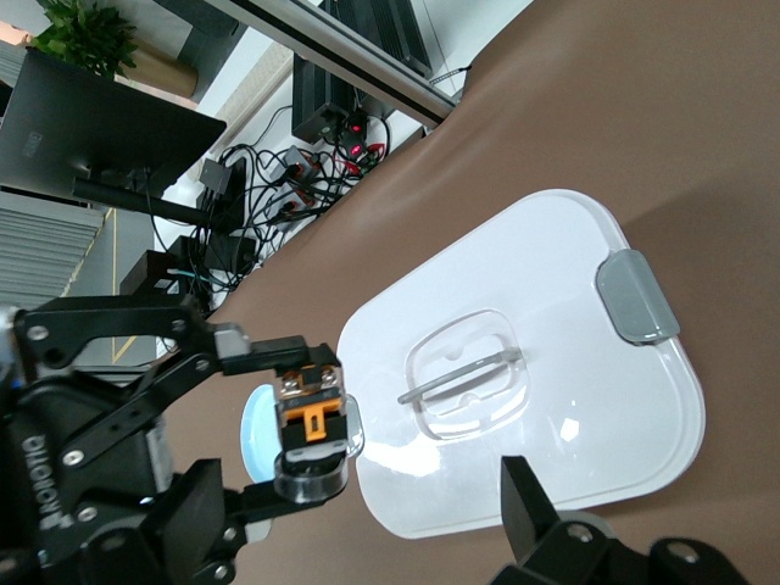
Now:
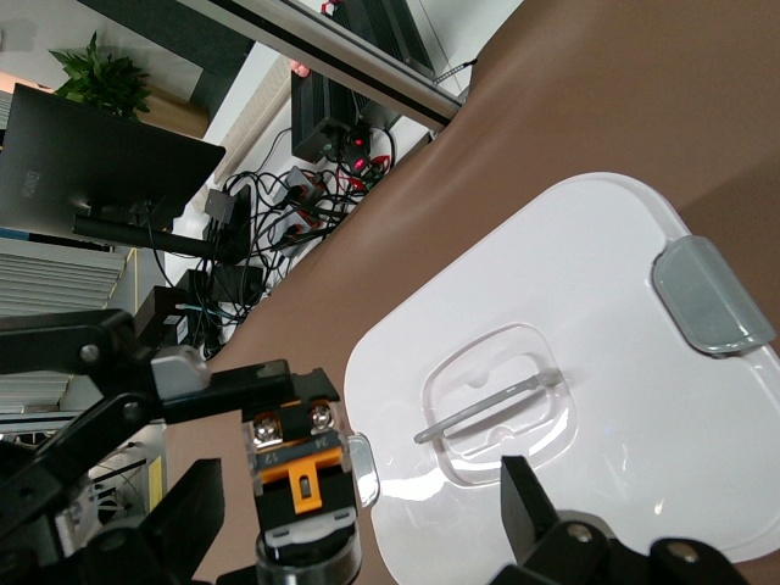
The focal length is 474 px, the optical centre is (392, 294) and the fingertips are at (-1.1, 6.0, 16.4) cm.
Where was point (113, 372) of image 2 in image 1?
[191, 339]
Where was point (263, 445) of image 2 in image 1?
[288, 393]
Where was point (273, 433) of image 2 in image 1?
[295, 386]
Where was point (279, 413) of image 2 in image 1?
[300, 373]
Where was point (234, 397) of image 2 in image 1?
[269, 360]
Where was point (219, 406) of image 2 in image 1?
[259, 366]
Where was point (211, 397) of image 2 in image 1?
[253, 359]
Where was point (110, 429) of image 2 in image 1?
[189, 376]
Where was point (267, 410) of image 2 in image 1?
[292, 370]
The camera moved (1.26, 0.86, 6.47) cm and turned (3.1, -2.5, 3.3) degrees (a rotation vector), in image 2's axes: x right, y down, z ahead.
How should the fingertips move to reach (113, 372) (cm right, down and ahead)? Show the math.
Match in image 1: (191, 339)
Lens distortion: small
Without the rotation = (191, 339) rotated by (-3.1, 2.5, -3.3) degrees = (217, 375)
Parallax in x = 217 - 113 = 104 px
Pixels from centre = 217 - 392 = -175 px
Depth = (focal length × move right - pixels from centre × move ahead) / parallax = (474 × 1.26 - (-175) × 6.47) / 104 = (597.24 - (-1132.25)) / 104 = 1729.49 / 104 = 16.6 cm
Right of the camera = (x - centre x) × depth / focal length = (113 - 392) × 16.6 / 474 = -9.8 cm
Down from the camera = (y - centre y) × depth / focal length = (372 - 294) × 16.6 / 474 = 2.7 cm
From the fingertips = (right, down, depth) - fingertips = (-9.8, 2.7, 16.6) - (-1.1, 6.0, 16.4) = (-8.7, -3.3, 0.2) cm
Between the fingers? no
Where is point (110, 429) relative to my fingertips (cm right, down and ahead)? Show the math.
Match in image 1: (189, 376)
Lens distortion: small
Without the rotation = (189, 376) rotated by (-3.1, 2.5, -3.3) degrees = (217, 412)
Parallax in x = 217 - 110 = 107 px
Pixels from centre = 217 - 392 = -175 px
Depth = (focal length × move right - pixels from centre × move ahead) / parallax = (474 × 1.26 - (-175) × 6.47) / 107 = (597.24 - (-1132.25)) / 107 = 1729.49 / 107 = 16.2 cm
Right of the camera ≈ -9.8 cm
Down from the camera ≈ 4.7 cm
From the fingertips = (right, down, depth) - fingertips = (-9.8, 4.7, 16.2) - (-1.1, 6.0, 16.4) = (-8.7, -1.3, -0.2) cm
Between the fingers? no
